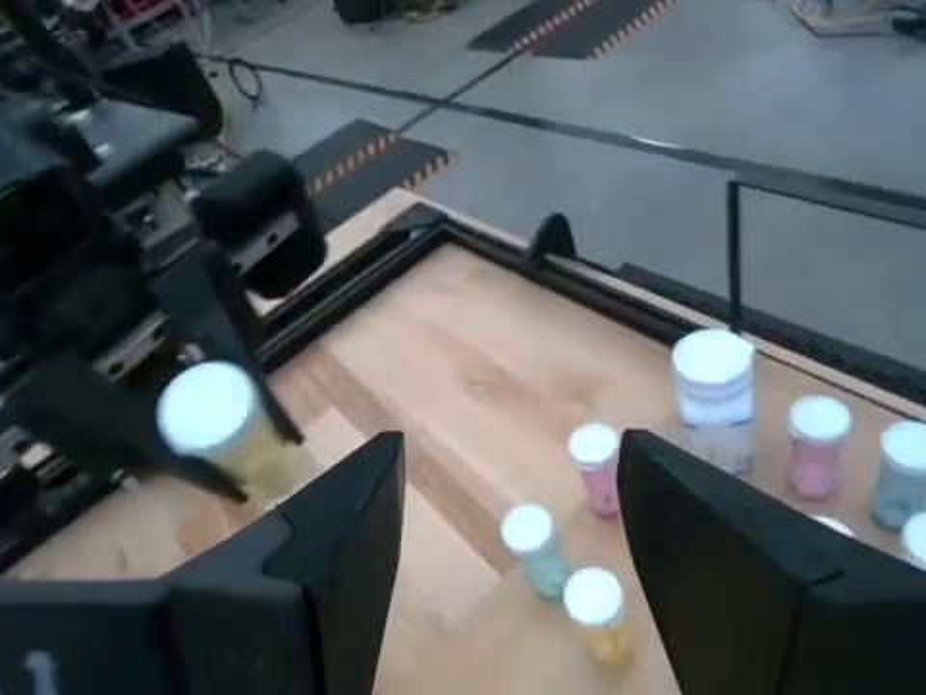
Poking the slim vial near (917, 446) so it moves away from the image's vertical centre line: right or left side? Left
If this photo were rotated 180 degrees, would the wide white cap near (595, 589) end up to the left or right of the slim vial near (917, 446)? Right
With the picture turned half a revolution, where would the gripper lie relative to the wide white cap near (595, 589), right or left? Right
